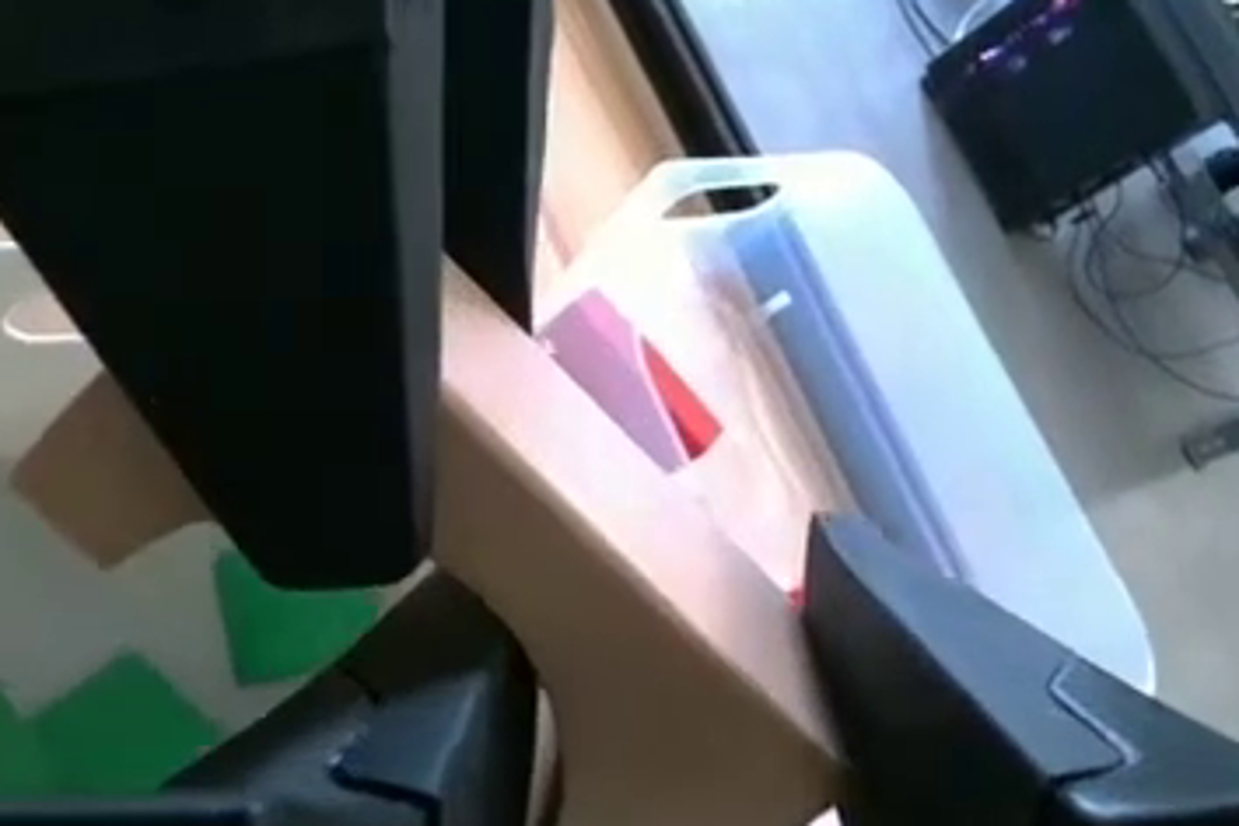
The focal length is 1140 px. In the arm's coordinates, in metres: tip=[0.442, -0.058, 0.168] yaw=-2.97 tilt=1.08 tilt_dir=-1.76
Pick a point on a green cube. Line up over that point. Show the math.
Green cube: at (120, 733)
Going straight down, the gripper lands at: (679, 563)
Offset right in the picture ≈ -0.013 m
Offset up in the picture ≈ 0.024 m (measured in the arm's xy plane; from this camera angle, the point appears below the landing spot)
Picture right, in the arm's axes = (cos(yaw), sin(yaw)) = (cos(-2.97), sin(-2.97)) = (-0.985, -0.171)
Picture up, in the arm's axes = (-sin(yaw), cos(yaw)) = (0.171, -0.985)
Move = offset right × picture right + offset up × picture up = -0.013 × (-0.985, -0.171) + 0.024 × (0.171, -0.985) = (0.017, -0.021) m
Goal = tip + move = (0.442, -0.058) + (0.017, -0.021) = (0.459, -0.079) m
Length of the move = √(0.017² + (-0.021)²) = 0.027 m
Lined up before the move (within 0.02 m)? 0.027 ≥ 0.02, so no
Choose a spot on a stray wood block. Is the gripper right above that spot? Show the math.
Stray wood block: at (642, 610)
Going straight down, the gripper lands at: (679, 563)
Offset right in the picture ≈ -0.014 m
Offset up in the picture ≈ -0.012 m
Picture right, in the arm's axes = (cos(yaw), sin(yaw)) = (cos(-2.97), sin(-2.97)) = (-0.985, -0.171)
Picture up, in the arm's axes = (-sin(yaw), cos(yaw)) = (0.171, -0.985)
Move = offset right × picture right + offset up × picture up = -0.014 × (-0.985, -0.171) + (-0.012) × (0.171, -0.985) = (0.012, 0.014) m
Goal = tip + move = (0.442, -0.058) + (0.012, 0.014) = (0.454, -0.044) m
Length of the move = √(0.012² + 0.014²) = 0.018 m
Lined up (within 0.02 m)? 0.018 < 0.02, so yes
